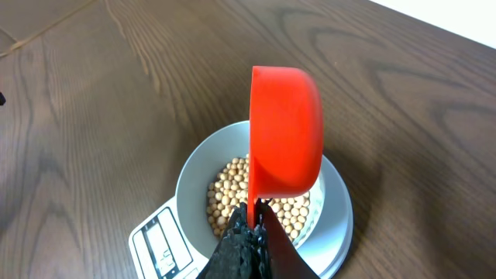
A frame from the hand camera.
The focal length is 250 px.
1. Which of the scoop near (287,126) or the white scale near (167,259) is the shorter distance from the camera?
scoop
